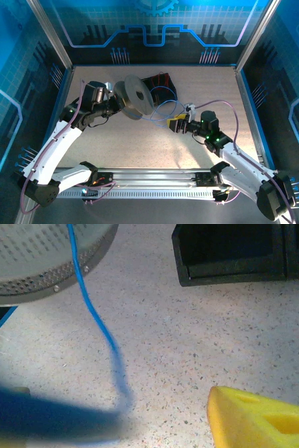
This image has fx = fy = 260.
the bin located at column 234, row 227 depth along approach from the gripper tips (centimeters)	32
the bin located at column 234, row 227 left-right relation to gripper	right
